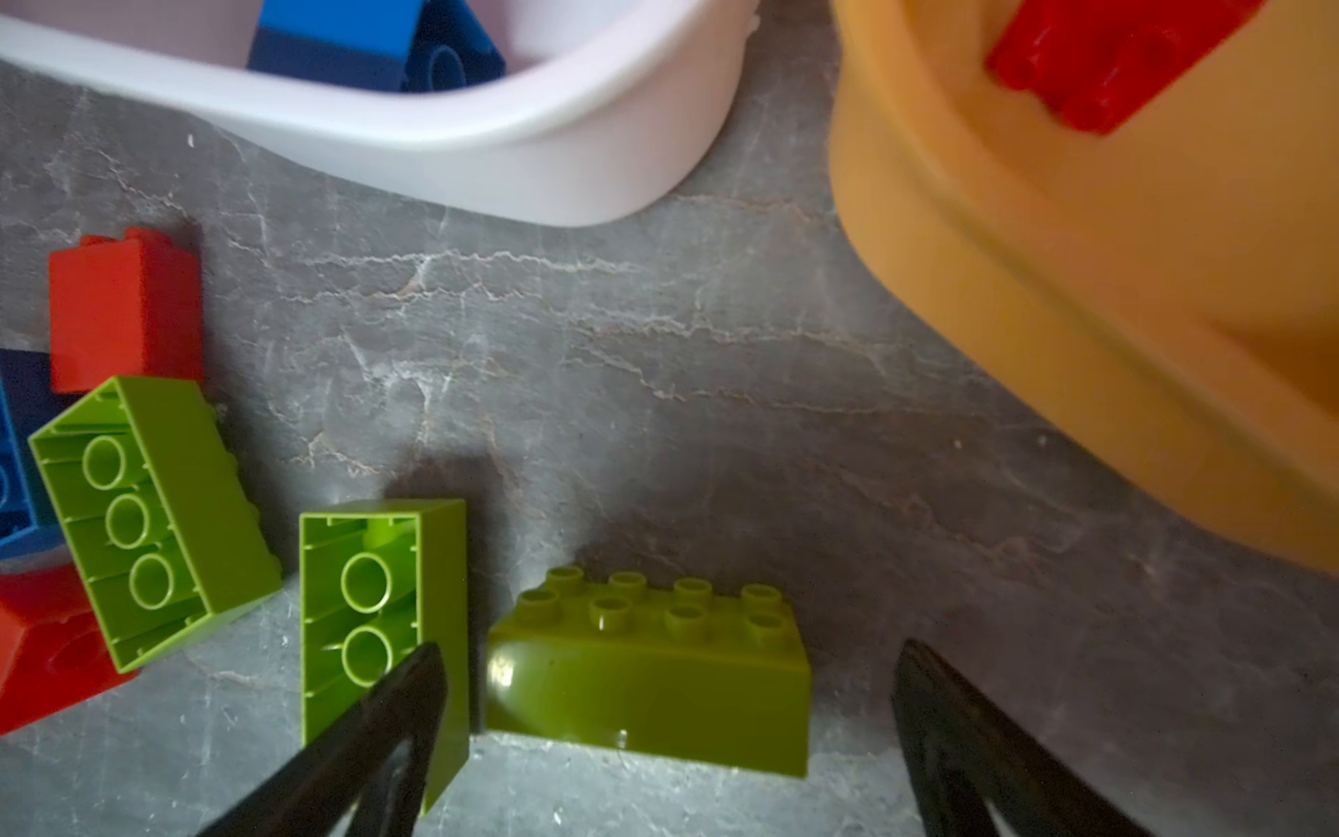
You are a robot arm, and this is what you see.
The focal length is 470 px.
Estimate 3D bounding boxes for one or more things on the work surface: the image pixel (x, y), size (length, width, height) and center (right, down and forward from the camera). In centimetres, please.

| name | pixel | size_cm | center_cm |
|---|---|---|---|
| green toy brick | [688, 671] | [6.2, 2.5, 3.2] | [-0.3, 4.7, 10.7] |

